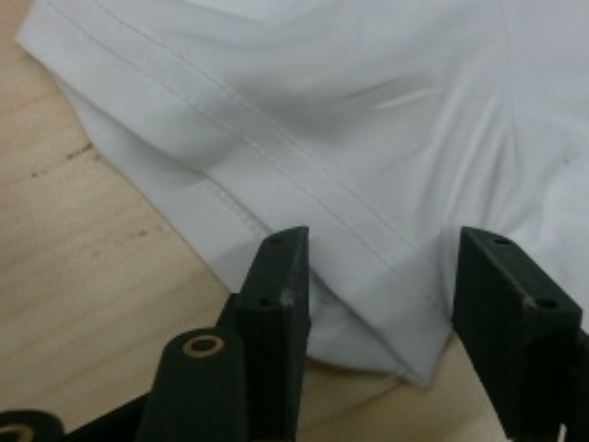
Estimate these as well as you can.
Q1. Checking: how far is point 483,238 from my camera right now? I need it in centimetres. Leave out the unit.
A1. 8.6

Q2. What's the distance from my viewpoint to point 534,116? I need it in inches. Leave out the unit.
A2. 4.1

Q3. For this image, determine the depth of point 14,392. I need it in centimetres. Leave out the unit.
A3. 11.3

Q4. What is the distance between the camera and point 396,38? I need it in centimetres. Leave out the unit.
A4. 10.6

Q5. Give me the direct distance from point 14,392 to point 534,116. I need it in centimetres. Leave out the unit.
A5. 13.2

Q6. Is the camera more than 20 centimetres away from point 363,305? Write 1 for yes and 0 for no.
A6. 0

